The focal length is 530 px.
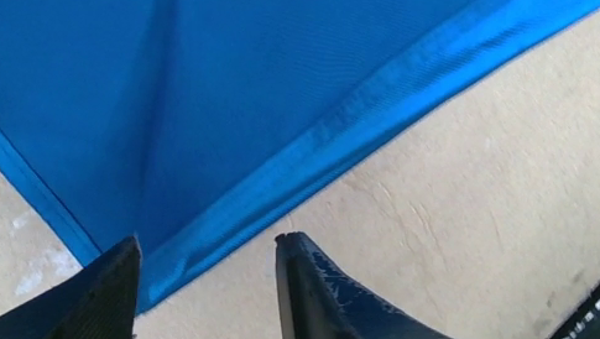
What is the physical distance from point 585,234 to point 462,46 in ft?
0.510

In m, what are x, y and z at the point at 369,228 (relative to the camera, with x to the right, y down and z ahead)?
(0.031, 0.027, 0.252)

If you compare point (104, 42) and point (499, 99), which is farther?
point (499, 99)

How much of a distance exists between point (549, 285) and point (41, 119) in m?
0.282

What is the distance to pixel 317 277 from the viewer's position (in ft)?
0.372

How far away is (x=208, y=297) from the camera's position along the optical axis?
23.1 centimetres

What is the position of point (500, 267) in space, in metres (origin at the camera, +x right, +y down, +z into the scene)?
(0.105, 0.052, 0.296)

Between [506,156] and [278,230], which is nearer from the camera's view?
[278,230]

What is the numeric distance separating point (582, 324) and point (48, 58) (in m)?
0.331

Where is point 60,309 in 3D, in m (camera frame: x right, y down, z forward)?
(-0.041, 0.024, 0.088)

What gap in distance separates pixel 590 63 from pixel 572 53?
0.014 metres

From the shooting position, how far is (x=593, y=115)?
283 millimetres

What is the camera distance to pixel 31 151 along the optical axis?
0.579 feet

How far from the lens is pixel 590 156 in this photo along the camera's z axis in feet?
0.962

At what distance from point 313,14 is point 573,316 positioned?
0.828ft

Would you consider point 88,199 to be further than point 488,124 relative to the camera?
No

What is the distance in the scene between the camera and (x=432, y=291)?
11.13 inches

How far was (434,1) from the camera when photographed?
217mm

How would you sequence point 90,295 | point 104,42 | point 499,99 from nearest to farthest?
point 90,295 < point 104,42 < point 499,99

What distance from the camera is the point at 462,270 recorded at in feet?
0.937

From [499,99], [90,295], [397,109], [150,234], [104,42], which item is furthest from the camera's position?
[499,99]

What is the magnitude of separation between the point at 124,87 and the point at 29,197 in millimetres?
52

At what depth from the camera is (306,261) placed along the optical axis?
125mm
